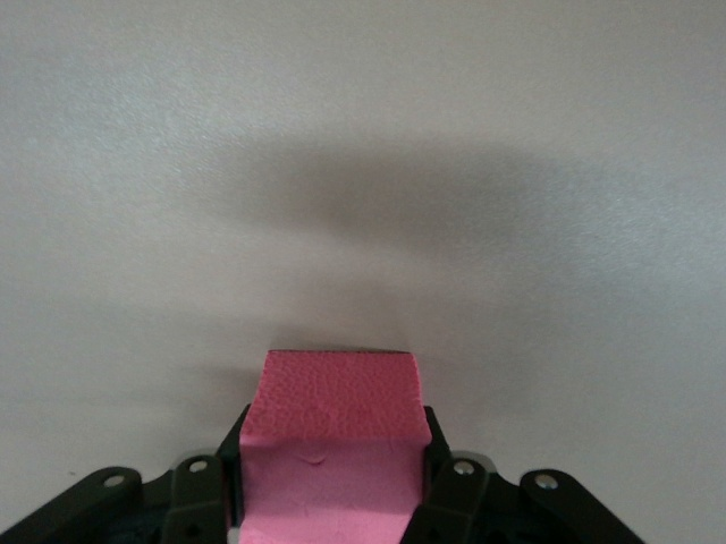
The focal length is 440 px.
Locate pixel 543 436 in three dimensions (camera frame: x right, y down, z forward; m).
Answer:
(0.078, 0.070, 0.192)

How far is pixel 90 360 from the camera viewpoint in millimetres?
169

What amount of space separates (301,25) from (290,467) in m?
0.143

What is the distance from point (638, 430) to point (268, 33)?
0.727ft

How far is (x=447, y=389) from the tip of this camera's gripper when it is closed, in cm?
5.0

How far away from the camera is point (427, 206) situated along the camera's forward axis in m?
0.165

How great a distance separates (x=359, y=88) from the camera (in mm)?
154

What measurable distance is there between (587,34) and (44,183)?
0.200m

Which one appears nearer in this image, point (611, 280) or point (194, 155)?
point (194, 155)

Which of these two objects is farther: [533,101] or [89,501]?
[533,101]

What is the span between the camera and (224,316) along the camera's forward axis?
16.9 cm

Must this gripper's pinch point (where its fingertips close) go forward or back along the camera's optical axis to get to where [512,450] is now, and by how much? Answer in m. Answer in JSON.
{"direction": "forward", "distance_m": 0.028}

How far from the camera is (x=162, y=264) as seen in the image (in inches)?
6.42

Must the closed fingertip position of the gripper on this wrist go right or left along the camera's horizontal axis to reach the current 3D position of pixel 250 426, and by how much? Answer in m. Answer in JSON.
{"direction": "left", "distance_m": 0.024}

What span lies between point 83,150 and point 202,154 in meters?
0.041

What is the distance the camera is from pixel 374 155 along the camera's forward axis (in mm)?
160

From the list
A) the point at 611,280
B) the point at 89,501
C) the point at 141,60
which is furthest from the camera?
the point at 611,280

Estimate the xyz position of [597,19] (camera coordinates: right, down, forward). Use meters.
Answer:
(0.082, -0.092, 0.155)

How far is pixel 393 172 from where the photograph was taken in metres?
0.162

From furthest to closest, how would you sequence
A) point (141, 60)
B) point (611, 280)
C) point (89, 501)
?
point (611, 280) > point (141, 60) > point (89, 501)

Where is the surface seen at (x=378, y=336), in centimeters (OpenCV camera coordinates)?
(0.5, 2.4, 17.5)

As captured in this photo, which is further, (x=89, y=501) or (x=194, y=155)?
(x=194, y=155)

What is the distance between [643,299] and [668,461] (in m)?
0.081

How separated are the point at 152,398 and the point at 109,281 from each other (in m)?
0.049

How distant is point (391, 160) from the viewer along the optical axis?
0.161 meters

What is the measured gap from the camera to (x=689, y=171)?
17.0cm

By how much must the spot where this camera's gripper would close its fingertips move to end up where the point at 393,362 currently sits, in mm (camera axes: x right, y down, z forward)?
(20, -30, 4)
